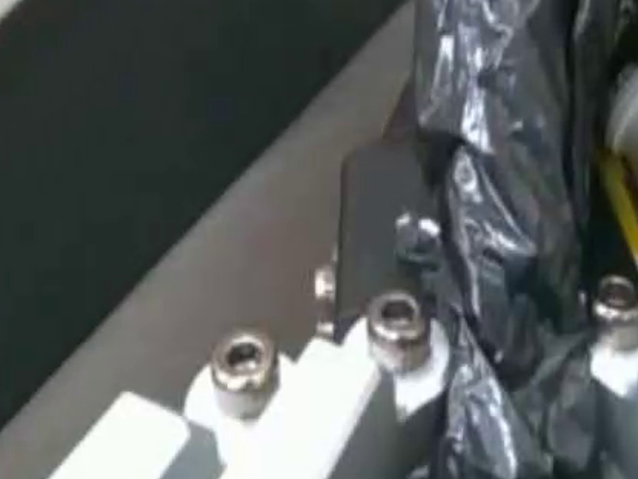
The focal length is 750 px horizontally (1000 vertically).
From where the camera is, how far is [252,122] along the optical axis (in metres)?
0.368

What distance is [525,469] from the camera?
0.096 meters

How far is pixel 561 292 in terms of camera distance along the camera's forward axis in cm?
10.0

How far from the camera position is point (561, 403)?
3.86 inches

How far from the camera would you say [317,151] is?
37.7 cm

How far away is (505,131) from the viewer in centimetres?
10.1

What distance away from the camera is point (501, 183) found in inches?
3.98
